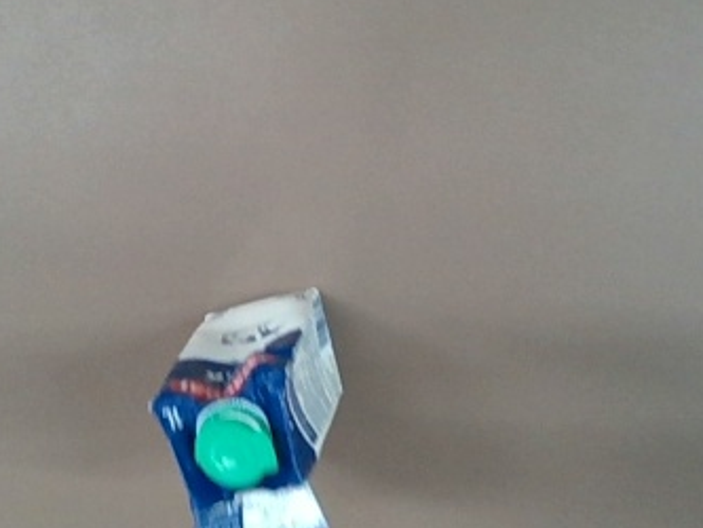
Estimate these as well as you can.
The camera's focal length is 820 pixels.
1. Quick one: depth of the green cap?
approx. 33.3 cm
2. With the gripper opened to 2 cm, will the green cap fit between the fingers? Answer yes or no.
no
